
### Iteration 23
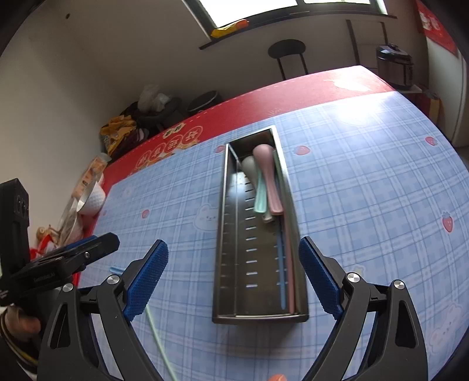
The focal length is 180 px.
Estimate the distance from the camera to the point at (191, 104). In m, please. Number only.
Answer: 1.14
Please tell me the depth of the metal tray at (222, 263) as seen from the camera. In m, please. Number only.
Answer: 0.19
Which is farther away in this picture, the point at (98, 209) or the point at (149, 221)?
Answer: point at (98, 209)
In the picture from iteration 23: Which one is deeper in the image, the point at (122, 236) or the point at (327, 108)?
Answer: point at (122, 236)

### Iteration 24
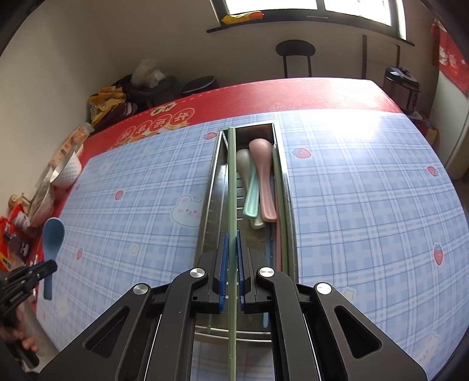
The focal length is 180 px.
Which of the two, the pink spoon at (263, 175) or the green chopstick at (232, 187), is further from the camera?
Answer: pink spoon
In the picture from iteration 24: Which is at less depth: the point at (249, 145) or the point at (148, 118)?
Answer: point at (249, 145)
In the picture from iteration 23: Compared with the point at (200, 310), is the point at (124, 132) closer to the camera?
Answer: no

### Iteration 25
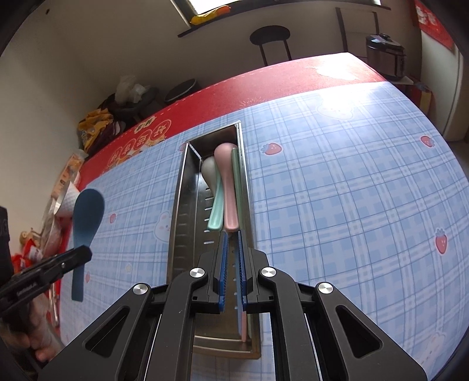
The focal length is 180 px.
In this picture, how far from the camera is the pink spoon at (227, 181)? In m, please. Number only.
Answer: 0.23
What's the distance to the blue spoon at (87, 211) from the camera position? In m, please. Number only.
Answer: 0.14
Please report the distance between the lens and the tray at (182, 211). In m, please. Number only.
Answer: 0.22
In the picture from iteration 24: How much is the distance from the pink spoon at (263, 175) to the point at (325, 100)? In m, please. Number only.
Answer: 0.29
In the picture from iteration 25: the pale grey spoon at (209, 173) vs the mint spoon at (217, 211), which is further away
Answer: pale grey spoon
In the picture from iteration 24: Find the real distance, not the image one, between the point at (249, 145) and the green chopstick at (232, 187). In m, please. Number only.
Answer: 0.14
